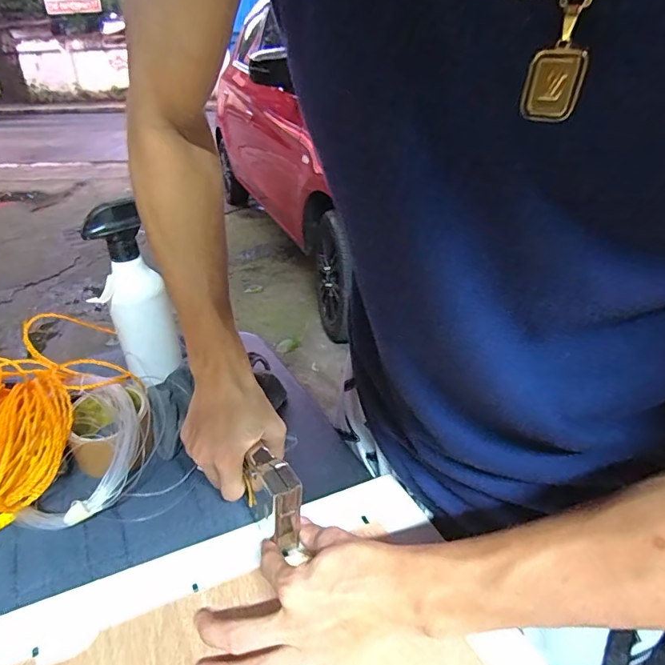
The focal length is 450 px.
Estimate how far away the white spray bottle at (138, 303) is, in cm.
50.9
